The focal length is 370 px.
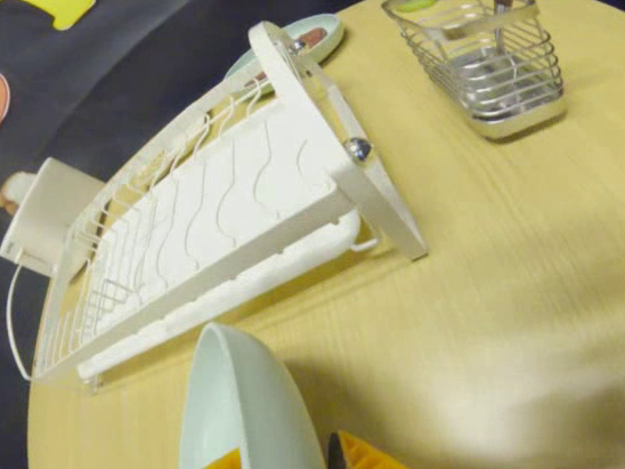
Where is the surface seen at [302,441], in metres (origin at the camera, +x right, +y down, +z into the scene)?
(-0.003, 0.071, 0.095)

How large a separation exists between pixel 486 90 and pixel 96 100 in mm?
775

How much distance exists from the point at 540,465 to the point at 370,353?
12.5cm

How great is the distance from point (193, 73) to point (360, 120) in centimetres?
52.8

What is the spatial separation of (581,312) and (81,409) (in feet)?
1.845

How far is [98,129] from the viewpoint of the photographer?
713 millimetres

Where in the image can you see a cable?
(9, 312)

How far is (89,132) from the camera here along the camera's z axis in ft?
2.334

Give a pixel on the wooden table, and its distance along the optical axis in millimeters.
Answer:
[592,250], 161 millimeters

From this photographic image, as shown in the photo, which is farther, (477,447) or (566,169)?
(566,169)

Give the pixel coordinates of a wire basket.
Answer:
[481, 62]

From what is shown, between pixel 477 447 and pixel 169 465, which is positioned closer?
pixel 477 447

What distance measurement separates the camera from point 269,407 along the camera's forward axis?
102mm

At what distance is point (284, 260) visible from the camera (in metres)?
0.238

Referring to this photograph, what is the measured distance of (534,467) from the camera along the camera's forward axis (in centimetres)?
11.6

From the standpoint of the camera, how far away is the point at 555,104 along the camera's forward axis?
7.60 inches

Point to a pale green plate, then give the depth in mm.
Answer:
(253,457), 82 mm

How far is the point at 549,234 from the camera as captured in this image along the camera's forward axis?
0.181 meters

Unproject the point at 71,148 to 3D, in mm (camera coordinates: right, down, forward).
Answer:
(-569, -265, 724)

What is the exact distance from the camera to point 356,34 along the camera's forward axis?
18.20 inches

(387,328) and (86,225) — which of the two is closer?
(387,328)

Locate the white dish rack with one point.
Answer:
(226,216)
